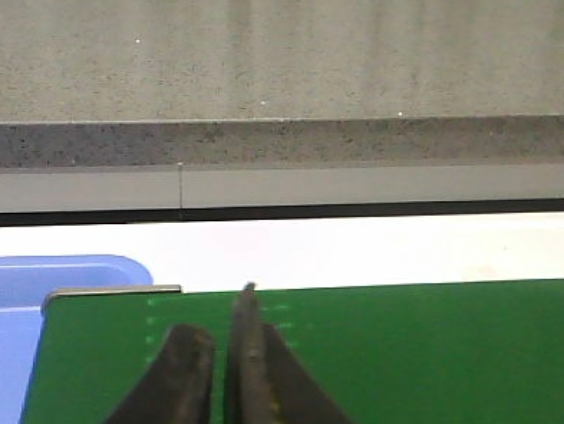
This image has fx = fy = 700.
<question>Which has more distance from the camera: the surface at (333, 339) or the surface at (210, 262)?</question>
<answer>The surface at (210, 262), by depth.</answer>
<question>Does the surface at (55, 101) sit beyond the 130 cm mark from the camera? Answer yes or no.</question>
<answer>no</answer>
<question>What's the camera depth reading for the surface at (181, 401)?</question>
<answer>Looks like 8.8 cm.</answer>
<question>what depth is the surface at (195, 403) at</question>
<answer>It's 9.2 cm away.</answer>
<question>How far does the camera sit from the surface at (207, 143)?</question>
<answer>The camera is 56.2 cm from the surface at (207, 143).</answer>
